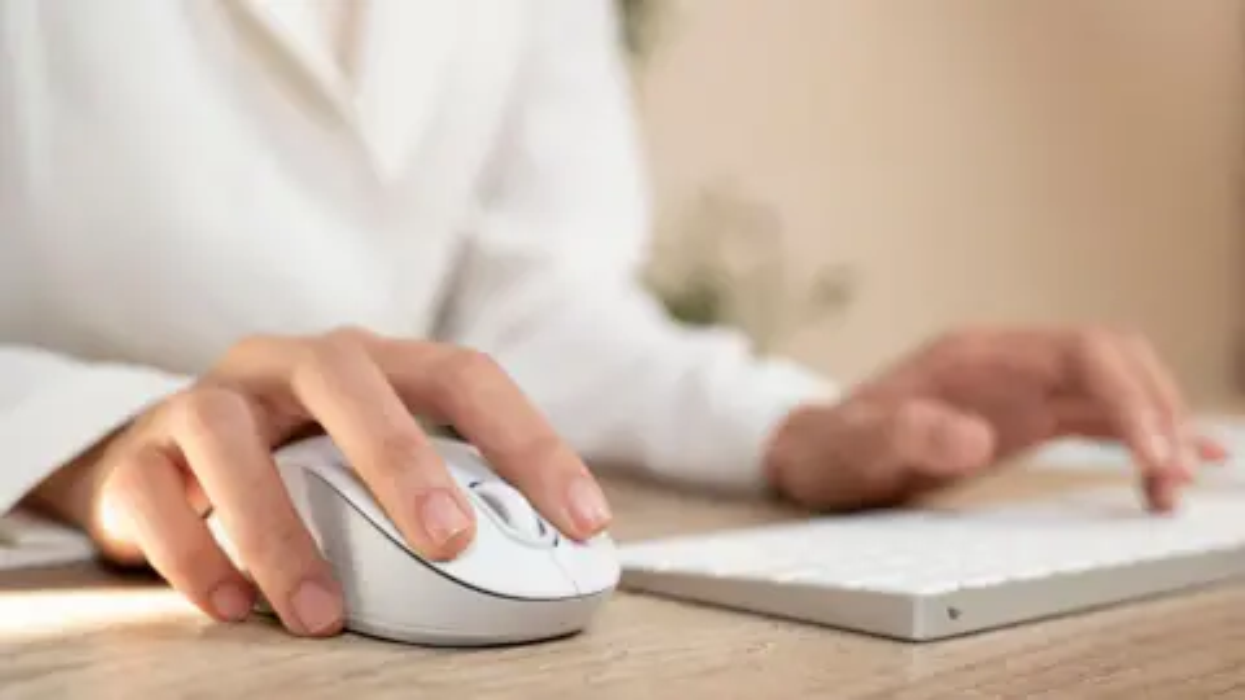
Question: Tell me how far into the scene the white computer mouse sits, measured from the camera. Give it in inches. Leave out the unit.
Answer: 23.5

